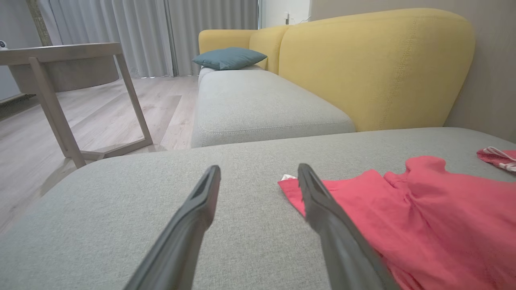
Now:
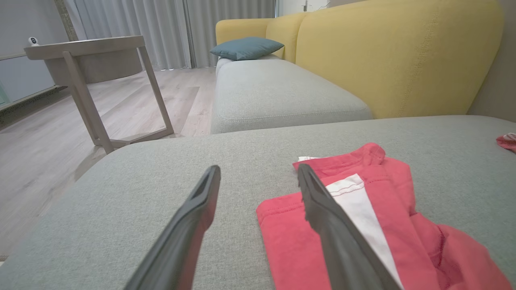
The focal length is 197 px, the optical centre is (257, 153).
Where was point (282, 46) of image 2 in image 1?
[265, 57]
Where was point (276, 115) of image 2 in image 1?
[259, 127]
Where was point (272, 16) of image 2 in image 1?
[255, 27]
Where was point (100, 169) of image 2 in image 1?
[61, 190]
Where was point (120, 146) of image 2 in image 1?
[92, 159]
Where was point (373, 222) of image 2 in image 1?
hidden
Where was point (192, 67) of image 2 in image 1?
[174, 76]
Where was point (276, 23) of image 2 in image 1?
[259, 35]
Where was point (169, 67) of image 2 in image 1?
[150, 75]
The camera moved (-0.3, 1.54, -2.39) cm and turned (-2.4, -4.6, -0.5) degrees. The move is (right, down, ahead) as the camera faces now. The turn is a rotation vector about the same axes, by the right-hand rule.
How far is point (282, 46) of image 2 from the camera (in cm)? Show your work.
In image 1: (265, 57)
Lens distortion: small
Corrected for the turn = (265, 57) rotated by (2.4, 4.6, 0.5) degrees = (282, 46)
Disparity in x = 282 - 282 = 0 px, too small to triangulate
Depth ≈ 170.1 cm
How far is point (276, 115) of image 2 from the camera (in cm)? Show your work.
In image 1: (259, 127)
Lens distortion: small
Corrected for the turn = (259, 127) rotated by (2.4, 4.6, 0.5) degrees = (275, 119)
Disparity in y = 119 - 115 = 4 px, too small to triangulate
Depth ≈ 62.9 cm
